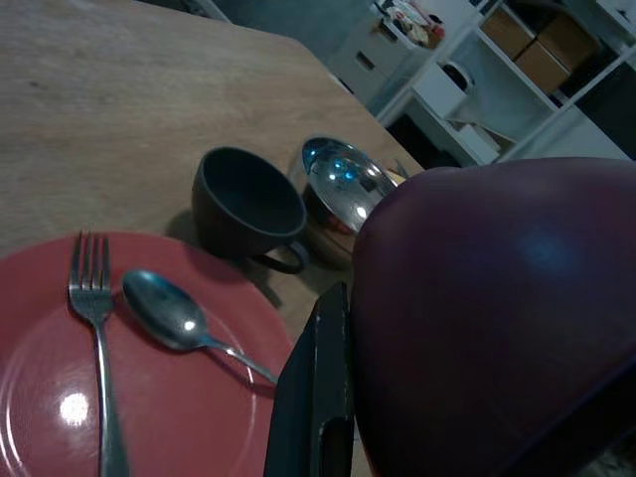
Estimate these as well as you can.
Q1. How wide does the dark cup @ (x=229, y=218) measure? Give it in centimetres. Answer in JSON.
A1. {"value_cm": 9.6}

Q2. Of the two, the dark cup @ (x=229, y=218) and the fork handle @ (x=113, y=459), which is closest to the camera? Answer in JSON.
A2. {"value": "fork handle"}

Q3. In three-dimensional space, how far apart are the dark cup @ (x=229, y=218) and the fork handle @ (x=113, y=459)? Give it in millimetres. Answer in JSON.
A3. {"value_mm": 159}

